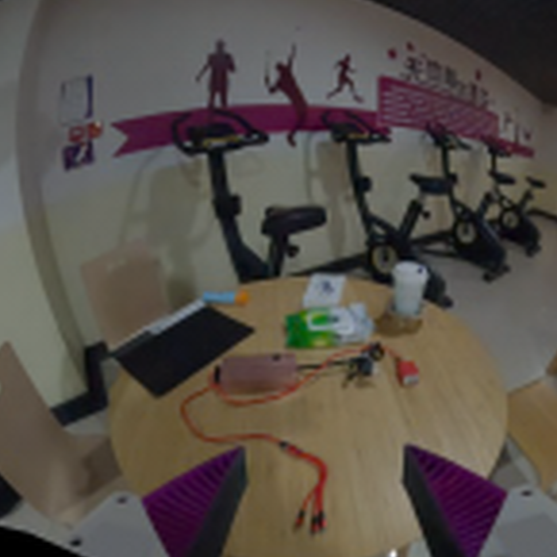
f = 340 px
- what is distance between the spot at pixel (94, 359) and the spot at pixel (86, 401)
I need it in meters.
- 0.38 m
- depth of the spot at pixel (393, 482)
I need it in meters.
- 0.43 m
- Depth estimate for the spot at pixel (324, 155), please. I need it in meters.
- 2.62 m
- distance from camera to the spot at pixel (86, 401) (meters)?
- 1.64 m
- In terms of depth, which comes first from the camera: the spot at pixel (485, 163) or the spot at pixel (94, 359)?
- the spot at pixel (94, 359)
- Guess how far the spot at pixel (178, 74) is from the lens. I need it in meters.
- 1.79 m
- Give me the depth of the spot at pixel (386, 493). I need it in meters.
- 0.42 m
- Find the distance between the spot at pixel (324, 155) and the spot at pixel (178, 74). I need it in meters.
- 1.36 m
